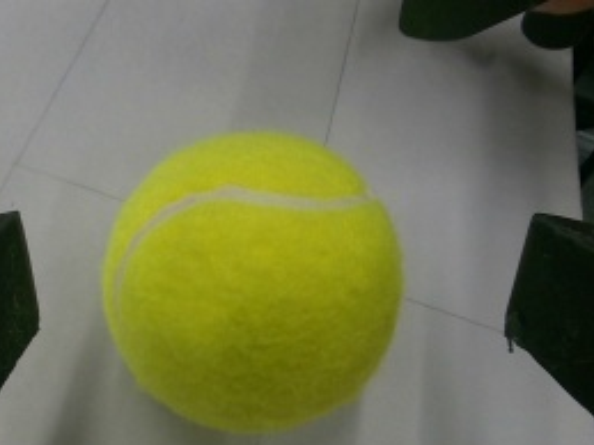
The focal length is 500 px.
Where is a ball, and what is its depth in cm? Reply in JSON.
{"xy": [253, 267], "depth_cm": 8.4}
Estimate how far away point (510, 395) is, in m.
0.157
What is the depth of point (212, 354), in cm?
8.6
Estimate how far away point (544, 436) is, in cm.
15.4
